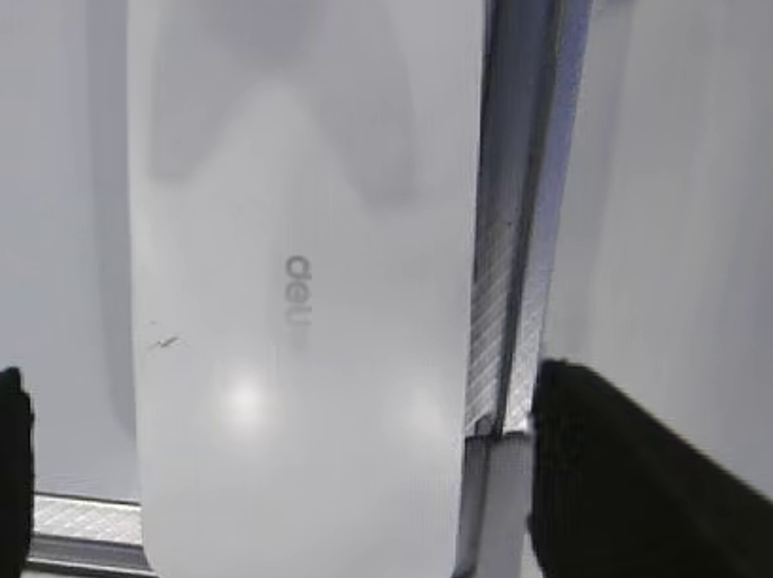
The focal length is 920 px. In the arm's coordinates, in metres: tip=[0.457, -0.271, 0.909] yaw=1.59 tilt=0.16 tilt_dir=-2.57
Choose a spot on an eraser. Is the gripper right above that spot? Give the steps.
Eraser: pixel (301, 263)
Going straight down, the gripper lands at: (295, 275)
Offset right in the image ≈ 0.001 m
Offset up in the image ≈ 0.002 m
Image right, in the arm's axes = (cos(yaw), sin(yaw)) = (cos(1.59), sin(1.59)) = (-0.019, 1.000)
Image up, in the arm's axes = (-sin(yaw), cos(yaw)) = (-1.000, -0.019)
Move = offset right · image right + offset up · image up = 0.001 · (-0.019, 1.000) + 0.002 · (-1.000, -0.019) = (-0.002, 0.001) m
Goal = tip + move = (0.457, -0.271) + (-0.002, 0.001) = (0.455, -0.270) m
Distance to move = √((-0.002)² + 0.001²) = 0.002 m
Lined up (within 0.02 m)? 0.002 < 0.02, so yes
